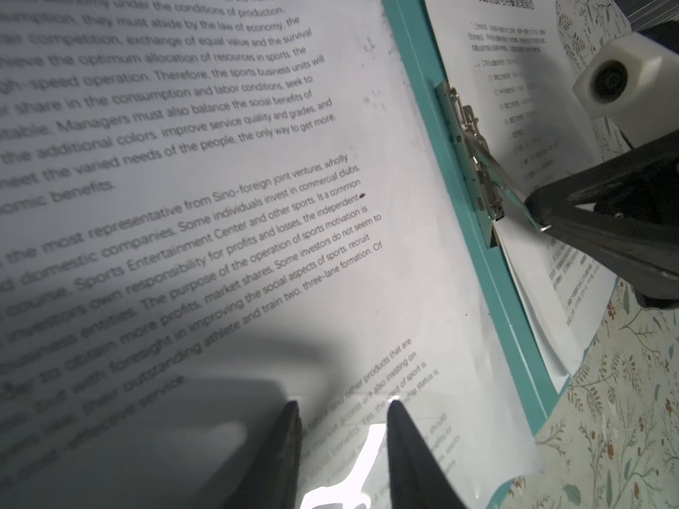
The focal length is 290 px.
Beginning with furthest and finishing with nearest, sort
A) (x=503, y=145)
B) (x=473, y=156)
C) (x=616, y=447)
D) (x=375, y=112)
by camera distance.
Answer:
(x=616, y=447) → (x=503, y=145) → (x=473, y=156) → (x=375, y=112)

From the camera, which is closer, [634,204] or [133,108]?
[133,108]

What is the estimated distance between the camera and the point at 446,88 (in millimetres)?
161

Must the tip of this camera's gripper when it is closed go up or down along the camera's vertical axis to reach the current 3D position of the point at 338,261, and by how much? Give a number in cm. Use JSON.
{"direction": "up", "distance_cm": 4.8}

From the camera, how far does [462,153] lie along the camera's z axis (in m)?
0.162

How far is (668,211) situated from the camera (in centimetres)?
13.3

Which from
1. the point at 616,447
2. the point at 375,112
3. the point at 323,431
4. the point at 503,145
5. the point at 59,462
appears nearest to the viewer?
the point at 59,462

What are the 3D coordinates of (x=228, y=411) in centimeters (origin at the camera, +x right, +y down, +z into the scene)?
(-3.4, 4.5, 8.9)

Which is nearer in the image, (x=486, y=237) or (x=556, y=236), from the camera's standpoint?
(x=556, y=236)

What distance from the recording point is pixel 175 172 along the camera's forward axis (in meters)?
0.090

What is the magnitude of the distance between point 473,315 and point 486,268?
0.092 feet

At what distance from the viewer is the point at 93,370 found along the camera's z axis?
0.074 metres

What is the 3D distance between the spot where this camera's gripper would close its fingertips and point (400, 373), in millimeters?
38

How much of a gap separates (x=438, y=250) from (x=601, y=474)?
0.744 ft

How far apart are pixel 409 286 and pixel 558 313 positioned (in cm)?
14.0

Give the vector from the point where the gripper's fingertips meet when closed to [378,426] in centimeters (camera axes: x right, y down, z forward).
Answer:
(1.5, 1.4, 2.0)

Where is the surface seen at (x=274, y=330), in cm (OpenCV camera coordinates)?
(-2.2, 2.5, 9.9)

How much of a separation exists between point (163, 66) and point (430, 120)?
12.5 centimetres

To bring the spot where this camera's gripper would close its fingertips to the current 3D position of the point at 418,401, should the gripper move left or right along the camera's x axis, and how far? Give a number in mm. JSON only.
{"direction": "right", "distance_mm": 34}

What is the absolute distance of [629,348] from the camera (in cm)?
28.3

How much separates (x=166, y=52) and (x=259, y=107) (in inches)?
1.25

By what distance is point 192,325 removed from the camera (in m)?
0.087

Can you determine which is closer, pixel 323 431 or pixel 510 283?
pixel 323 431

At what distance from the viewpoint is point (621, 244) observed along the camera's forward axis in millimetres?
126

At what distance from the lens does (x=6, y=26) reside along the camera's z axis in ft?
0.246

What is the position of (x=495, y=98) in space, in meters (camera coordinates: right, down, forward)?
(0.108, -0.101, 0.196)

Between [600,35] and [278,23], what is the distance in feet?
1.725
